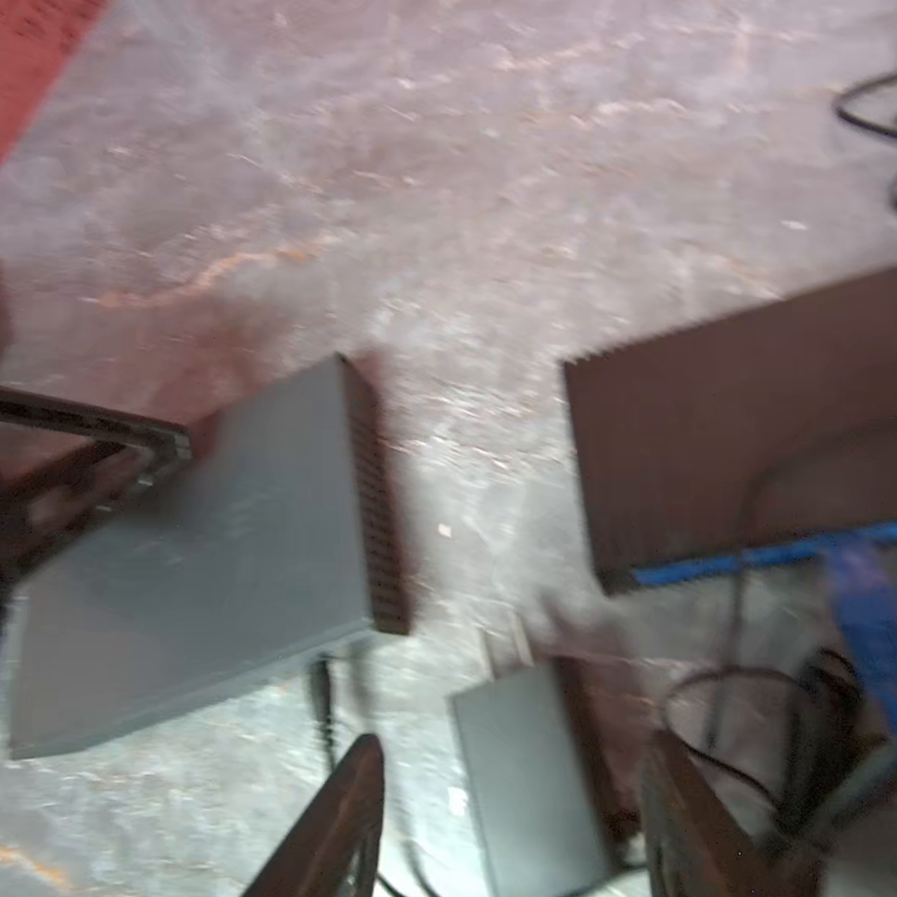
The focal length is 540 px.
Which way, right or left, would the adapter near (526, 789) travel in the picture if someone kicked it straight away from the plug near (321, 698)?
right
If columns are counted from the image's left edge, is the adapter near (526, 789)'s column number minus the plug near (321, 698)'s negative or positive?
positive
